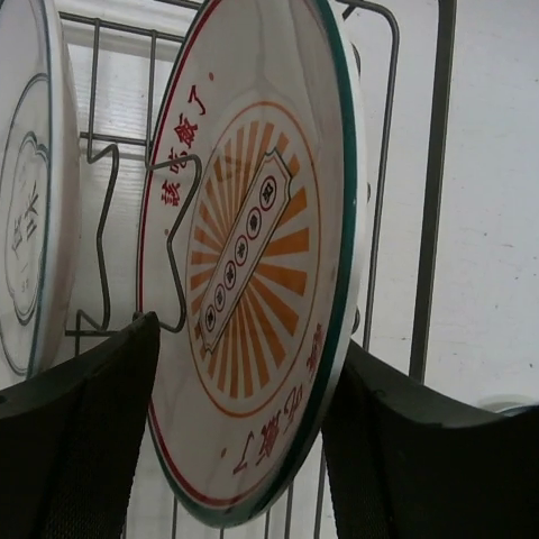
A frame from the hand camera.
**if the gripper stays where it is, does the plate at pixel (x=19, y=238) have to go left to line up with it?**
no

**So if the arm pushes the gripper 10 centimeters forward, do the fingertips end up past the plate at pixel (x=19, y=238) or not?**
yes

